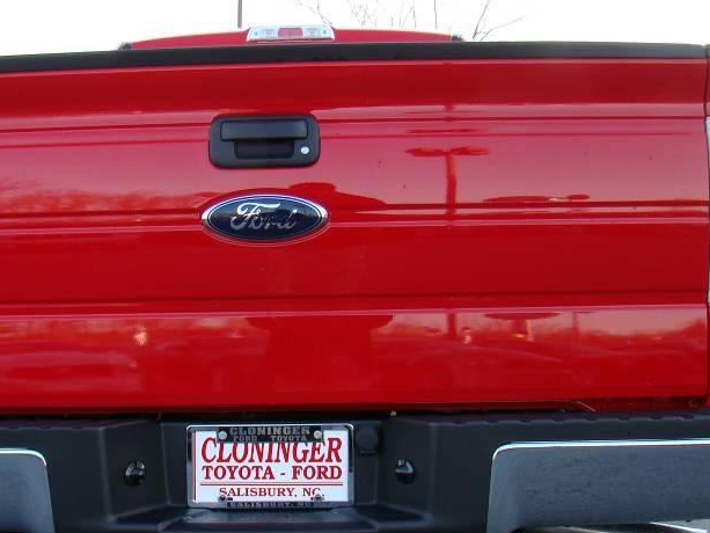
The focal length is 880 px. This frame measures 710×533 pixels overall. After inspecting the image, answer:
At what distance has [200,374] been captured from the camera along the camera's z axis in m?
2.14

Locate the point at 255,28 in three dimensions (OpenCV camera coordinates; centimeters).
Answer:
(-35, -83, 311)

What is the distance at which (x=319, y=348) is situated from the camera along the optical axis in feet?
7.14

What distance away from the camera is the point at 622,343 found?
221 cm

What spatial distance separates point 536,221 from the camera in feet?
7.26

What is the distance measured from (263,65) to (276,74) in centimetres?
4

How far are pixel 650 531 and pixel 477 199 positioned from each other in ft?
3.45

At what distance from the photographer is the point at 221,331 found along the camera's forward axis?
2.16 metres

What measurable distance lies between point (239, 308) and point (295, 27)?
1.30 m

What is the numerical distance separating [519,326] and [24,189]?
49.9 inches

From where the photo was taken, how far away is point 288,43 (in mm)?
2369

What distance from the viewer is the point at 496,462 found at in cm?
213

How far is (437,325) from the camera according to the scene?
86.2 inches

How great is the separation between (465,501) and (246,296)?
2.39 ft

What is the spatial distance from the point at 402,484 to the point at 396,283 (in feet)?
1.64

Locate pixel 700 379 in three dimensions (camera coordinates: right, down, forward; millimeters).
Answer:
(840, 279, 2243)

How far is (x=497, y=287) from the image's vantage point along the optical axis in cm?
220

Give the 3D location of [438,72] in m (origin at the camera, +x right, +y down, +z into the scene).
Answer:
(0.20, -0.48, 2.24)
